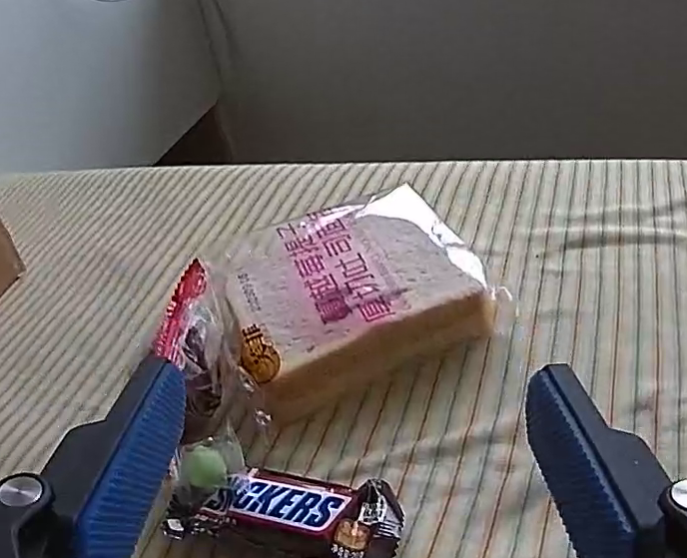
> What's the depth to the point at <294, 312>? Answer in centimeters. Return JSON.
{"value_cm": 24.6}
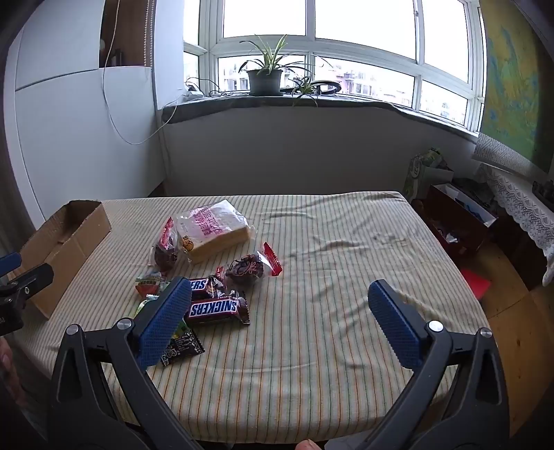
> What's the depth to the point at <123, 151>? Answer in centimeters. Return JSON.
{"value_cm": 55.3}
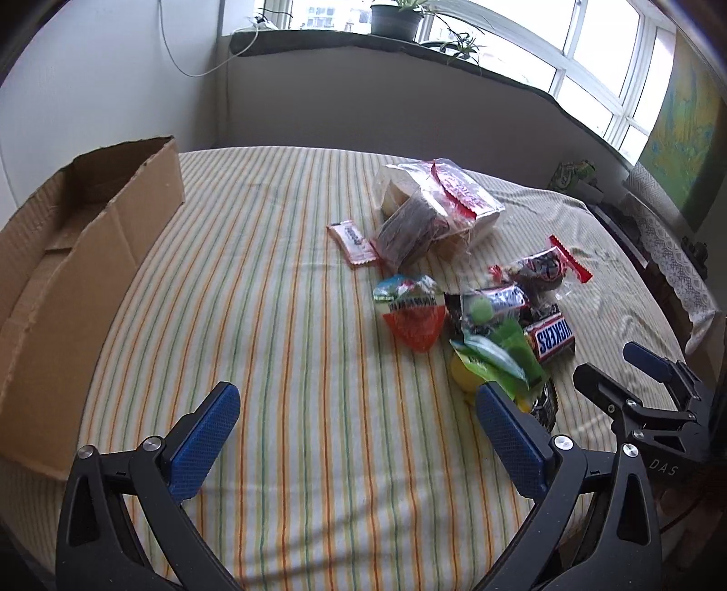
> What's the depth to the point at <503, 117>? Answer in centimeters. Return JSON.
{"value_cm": 59.7}
